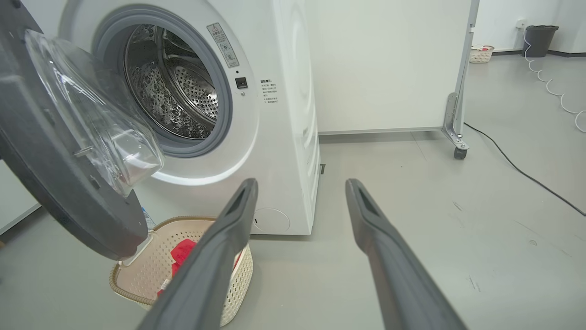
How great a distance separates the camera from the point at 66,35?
16.74 inches

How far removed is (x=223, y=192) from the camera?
61.8 centimetres

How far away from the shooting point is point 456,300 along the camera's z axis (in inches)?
18.89

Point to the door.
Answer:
(55, 183)

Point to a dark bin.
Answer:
[540,36]

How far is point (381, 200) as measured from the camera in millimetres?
796

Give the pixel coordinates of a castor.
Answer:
(459, 151)
